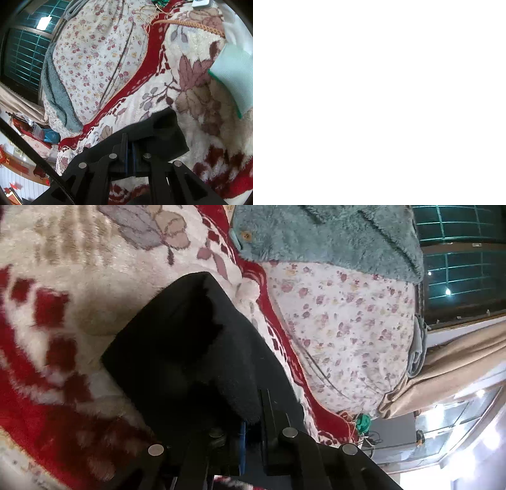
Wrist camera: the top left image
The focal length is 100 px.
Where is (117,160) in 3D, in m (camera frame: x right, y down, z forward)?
(-0.009, 0.041, 0.075)

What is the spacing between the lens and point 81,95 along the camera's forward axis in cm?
56.7

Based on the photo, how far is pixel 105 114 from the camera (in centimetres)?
45.7

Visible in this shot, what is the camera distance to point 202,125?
0.128 metres

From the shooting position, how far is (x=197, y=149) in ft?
0.386

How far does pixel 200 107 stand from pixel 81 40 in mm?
591

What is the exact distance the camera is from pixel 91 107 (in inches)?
22.79

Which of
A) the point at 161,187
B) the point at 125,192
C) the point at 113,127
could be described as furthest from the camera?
the point at 113,127

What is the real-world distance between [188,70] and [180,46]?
0.060m

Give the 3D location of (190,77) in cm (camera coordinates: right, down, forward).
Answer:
(12.6, -6.8, 15.7)

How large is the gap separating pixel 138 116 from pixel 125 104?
10.5 centimetres

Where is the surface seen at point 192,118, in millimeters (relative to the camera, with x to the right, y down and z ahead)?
(121, 14, 152)

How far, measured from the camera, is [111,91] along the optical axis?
499 mm

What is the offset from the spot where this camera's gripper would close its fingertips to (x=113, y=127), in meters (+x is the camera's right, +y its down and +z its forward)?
(-0.048, 0.017, 0.199)

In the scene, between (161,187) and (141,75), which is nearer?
(161,187)

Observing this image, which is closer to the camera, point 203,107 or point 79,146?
point 203,107

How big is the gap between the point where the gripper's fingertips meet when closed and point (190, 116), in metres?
0.126

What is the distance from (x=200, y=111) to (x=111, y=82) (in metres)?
0.415

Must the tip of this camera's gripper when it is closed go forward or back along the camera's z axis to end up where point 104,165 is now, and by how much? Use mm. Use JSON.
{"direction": "back", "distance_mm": 63}

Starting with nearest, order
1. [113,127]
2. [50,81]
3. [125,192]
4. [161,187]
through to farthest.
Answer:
[161,187]
[125,192]
[113,127]
[50,81]

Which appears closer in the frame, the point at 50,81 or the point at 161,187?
the point at 161,187

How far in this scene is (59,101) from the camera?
2.083 ft

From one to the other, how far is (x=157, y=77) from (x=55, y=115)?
0.959 m

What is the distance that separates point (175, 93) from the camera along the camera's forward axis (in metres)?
0.209

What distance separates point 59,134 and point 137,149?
1322 millimetres

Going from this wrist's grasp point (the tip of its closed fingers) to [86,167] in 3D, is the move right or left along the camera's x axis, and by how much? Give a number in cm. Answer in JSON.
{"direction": "left", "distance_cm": 3.3}

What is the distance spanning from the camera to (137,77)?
0.400 m
